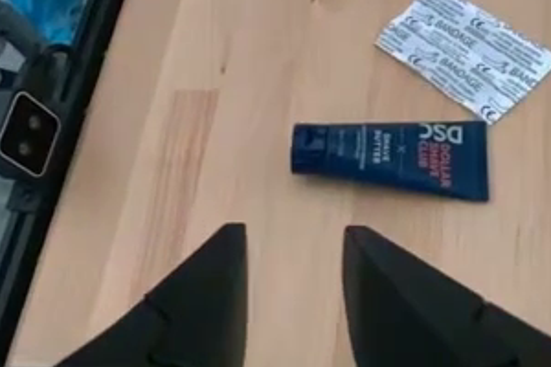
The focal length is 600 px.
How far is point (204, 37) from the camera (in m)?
0.405
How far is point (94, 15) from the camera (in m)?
0.443
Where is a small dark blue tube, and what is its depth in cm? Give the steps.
Position in the image: (425, 156)
Endpoints: (291, 161), (485, 161)
Apparent span = 485 − 291 = 194 px
Actual span ≈ 10.2 cm
Distance from the camera = focal length × actual span / apparent span = 600 × 10.2 / 194 = 31.5 cm
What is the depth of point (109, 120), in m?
0.400
